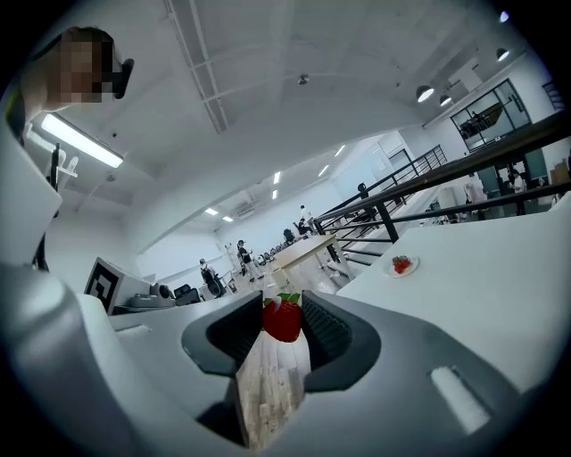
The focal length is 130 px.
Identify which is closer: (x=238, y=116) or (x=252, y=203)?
(x=238, y=116)

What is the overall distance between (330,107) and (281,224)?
4.16m

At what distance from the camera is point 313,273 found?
2743mm

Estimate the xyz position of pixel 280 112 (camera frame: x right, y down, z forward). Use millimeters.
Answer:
(-97, -2374, 2341)

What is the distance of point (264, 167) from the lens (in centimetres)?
234.9

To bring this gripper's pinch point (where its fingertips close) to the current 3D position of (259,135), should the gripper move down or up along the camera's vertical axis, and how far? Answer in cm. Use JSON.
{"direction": "up", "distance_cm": 181.4}

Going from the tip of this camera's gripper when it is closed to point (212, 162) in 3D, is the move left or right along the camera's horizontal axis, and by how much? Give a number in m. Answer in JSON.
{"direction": "left", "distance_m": 1.323}

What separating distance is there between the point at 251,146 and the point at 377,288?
2729mm

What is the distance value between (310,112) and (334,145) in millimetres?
901

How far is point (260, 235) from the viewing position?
518.4cm

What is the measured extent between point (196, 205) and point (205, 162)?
2.674 feet

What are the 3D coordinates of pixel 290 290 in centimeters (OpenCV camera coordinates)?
(10.3, 128.4, 254.1)

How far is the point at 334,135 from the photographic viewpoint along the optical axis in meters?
2.58

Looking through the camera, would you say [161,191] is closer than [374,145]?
Yes

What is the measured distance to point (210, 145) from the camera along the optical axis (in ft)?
7.06

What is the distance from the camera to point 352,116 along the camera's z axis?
2.63 m

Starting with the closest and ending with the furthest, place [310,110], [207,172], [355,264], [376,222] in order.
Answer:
1. [376,222]
2. [355,264]
3. [207,172]
4. [310,110]

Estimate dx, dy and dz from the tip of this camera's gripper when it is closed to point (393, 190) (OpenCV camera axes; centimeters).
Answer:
(72.1, -28.8, 62.6)

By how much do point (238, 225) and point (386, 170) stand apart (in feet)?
21.02

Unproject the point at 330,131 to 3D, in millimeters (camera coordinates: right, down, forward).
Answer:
(1004, -2099, 2556)

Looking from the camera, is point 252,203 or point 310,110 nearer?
point 310,110

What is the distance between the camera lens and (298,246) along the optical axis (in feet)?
7.22

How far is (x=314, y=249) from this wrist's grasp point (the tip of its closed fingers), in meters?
1.55

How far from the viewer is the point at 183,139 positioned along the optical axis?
1.88 metres

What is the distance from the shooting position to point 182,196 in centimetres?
207.5

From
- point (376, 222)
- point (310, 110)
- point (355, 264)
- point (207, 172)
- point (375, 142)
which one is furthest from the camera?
point (375, 142)

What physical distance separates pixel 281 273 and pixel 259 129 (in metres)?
3.06
